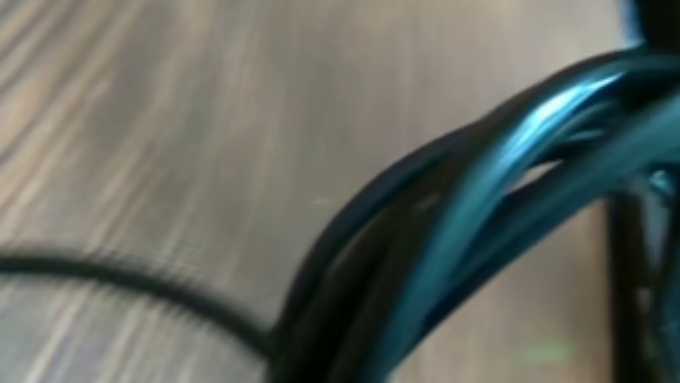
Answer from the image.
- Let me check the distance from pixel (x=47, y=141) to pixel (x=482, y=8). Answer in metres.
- about 0.312 m
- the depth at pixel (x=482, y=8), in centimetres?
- about 45.0 cm
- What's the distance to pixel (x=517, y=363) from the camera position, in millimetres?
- about 339 mm
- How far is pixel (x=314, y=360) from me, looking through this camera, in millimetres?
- about 81 mm
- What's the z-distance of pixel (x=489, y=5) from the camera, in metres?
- about 0.461 m
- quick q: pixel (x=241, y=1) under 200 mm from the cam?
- nope
